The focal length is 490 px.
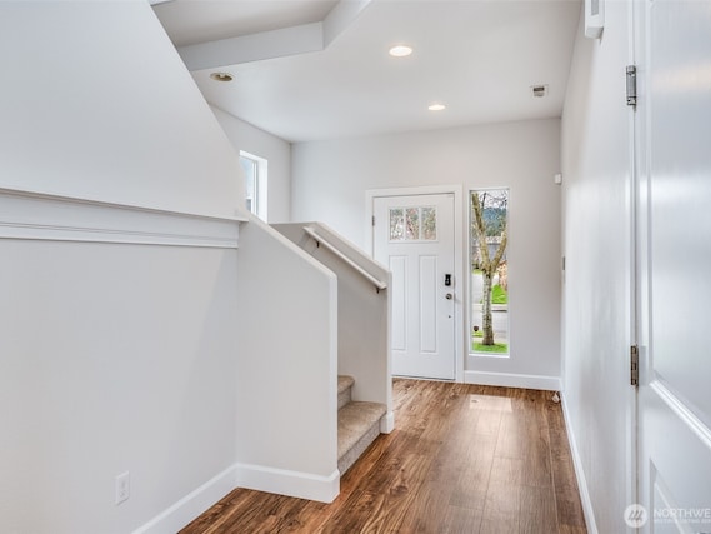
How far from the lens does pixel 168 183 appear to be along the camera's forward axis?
6.72ft

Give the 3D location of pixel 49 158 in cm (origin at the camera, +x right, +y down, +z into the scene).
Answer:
(-98, -35, 152)

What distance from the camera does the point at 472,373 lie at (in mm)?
4849

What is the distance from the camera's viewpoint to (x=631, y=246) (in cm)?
129

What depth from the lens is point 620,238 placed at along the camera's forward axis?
4.81 feet

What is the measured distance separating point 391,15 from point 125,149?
1.62m

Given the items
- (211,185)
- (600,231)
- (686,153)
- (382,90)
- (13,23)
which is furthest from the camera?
(382,90)

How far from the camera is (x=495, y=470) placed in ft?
9.18

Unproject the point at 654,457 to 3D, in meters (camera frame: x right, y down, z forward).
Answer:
(0.67, 0.42, 1.11)

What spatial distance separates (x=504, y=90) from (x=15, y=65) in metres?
3.35

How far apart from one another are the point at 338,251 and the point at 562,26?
1919mm

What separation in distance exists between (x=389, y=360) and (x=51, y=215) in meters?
2.38

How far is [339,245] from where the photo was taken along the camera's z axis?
3.53 m

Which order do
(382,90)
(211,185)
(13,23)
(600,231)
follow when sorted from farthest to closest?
1. (382,90)
2. (211,185)
3. (600,231)
4. (13,23)

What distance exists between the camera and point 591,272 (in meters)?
2.19

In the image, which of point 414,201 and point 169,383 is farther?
point 414,201

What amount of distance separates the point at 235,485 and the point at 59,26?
2174mm

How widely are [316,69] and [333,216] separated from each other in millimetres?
2198

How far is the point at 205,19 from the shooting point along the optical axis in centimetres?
294

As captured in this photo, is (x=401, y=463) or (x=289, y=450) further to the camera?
(x=401, y=463)

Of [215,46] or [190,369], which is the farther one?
[215,46]

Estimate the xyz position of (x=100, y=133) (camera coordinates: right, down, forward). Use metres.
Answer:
(-0.91, -0.48, 1.71)

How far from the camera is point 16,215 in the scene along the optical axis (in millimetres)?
1434
